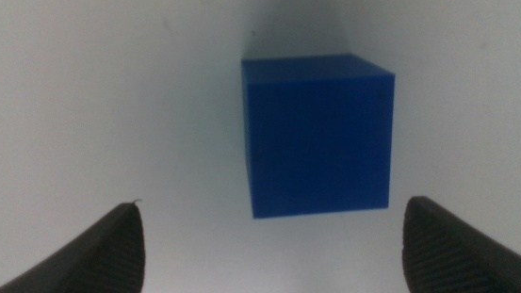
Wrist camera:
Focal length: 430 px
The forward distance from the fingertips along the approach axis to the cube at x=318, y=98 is 4 centimeters.
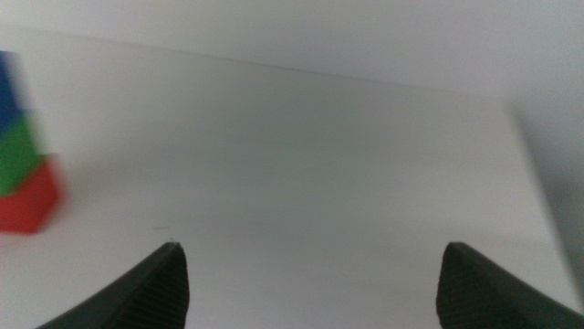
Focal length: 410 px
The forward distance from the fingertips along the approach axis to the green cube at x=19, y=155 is 19 centimeters.
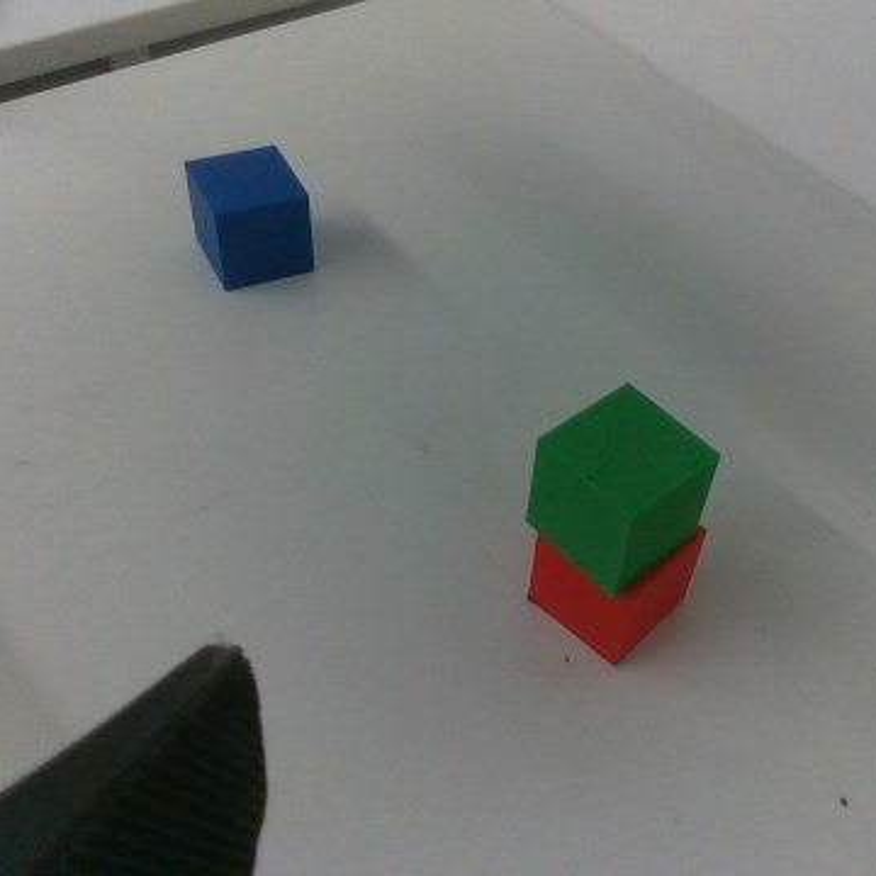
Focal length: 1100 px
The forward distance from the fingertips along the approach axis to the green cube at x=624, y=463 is 27 centimeters.
